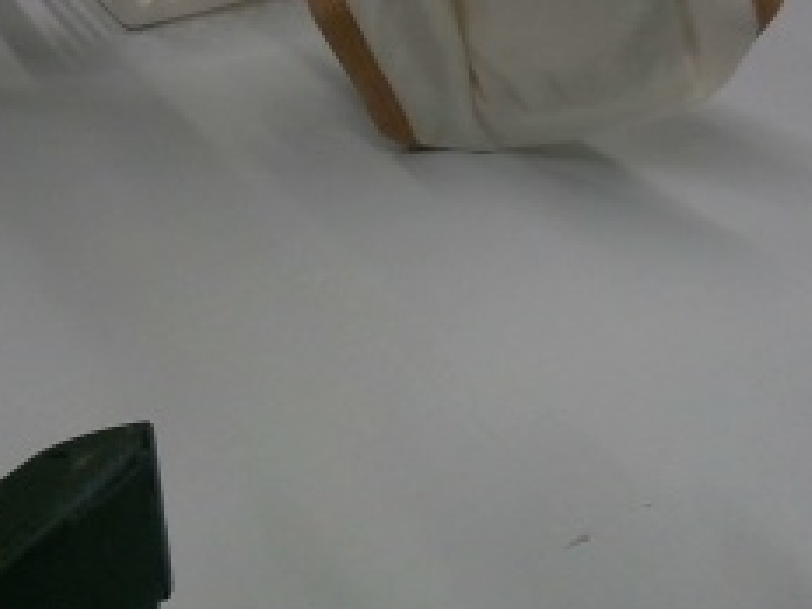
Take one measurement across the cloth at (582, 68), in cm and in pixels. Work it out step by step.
Physical size ≈ 12.8 cm
Edge pixels: (348, 68), (733, 68)
Apparent size = 733 − 348 = 385 px
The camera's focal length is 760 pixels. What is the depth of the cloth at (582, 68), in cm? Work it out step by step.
Distance = focal length × physical size / apparent size = 760 × 12.8 / 385 = 25.3 cm
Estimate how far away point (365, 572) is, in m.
0.17
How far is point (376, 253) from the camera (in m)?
0.25
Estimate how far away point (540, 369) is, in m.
0.21
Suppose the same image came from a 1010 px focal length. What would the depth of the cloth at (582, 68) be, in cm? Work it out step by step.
Distance = focal length × physical size / apparent size = 1010 × 12.8 / 385 = 33.6 cm
